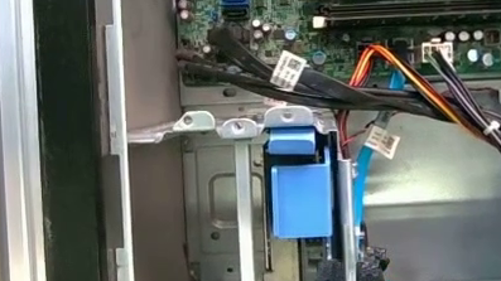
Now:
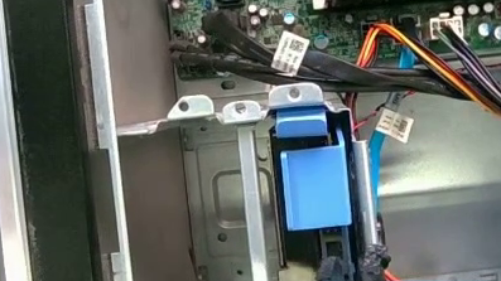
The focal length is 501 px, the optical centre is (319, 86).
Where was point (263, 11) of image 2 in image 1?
[266, 26]
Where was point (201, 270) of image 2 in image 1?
[193, 265]
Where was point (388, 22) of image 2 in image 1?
[382, 43]
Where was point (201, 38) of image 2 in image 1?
[206, 48]
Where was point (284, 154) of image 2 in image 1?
[275, 169]
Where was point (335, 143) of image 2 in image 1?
[321, 161]
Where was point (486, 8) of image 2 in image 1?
[476, 35]
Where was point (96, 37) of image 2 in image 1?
[114, 55]
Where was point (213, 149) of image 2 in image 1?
[212, 152]
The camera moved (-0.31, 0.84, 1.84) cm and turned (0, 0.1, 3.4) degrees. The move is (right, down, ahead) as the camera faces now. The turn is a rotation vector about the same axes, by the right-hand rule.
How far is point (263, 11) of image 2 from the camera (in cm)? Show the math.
In image 1: (266, 26)
Lens distortion: small
Corrected for the turn = (266, 26) rotated by (0, -0.1, -3.4) degrees = (262, 29)
Shift in y = 29 − 11 = 18 px
Pixels from centre = 29 − 86 = -57 px
Depth = (focal length × move down − pixels from centre × move ahead) ÷ shift = (501 × 0.84 − (-57) × 1.84) ÷ 18 = (420.84 − (-104.88)) ÷ 18 = 525.72 ÷ 18 = 29.2 cm
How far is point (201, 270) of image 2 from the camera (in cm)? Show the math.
In image 1: (193, 265)
Lens distortion: small
Corrected for the turn = (193, 265) rotated by (0, -0.1, -3.4) degrees = (203, 272)
Shift in x = 203 − 201 = 2 px, too small to triangulate
Estimated depth ≈ 31.3 cm
